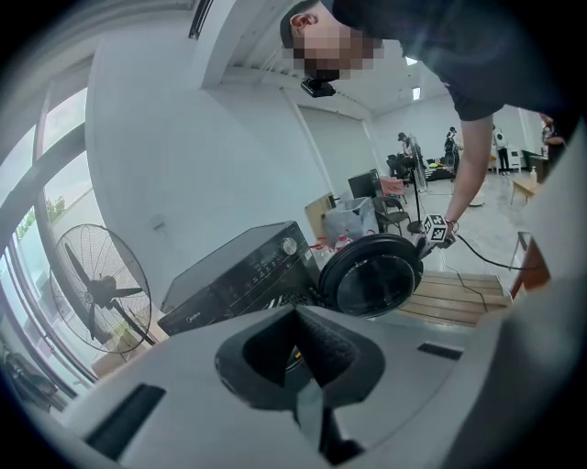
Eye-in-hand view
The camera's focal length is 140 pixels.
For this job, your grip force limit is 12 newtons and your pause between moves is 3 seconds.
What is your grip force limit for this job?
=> Your grip force limit is 12 newtons.
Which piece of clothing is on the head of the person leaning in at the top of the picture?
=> A dark cap is on the person's head.
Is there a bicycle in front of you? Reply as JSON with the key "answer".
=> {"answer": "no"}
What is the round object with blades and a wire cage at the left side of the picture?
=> It is an electric fan.
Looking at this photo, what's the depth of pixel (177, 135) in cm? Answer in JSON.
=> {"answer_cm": 82}
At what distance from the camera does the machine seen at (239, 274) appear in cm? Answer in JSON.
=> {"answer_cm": 39}
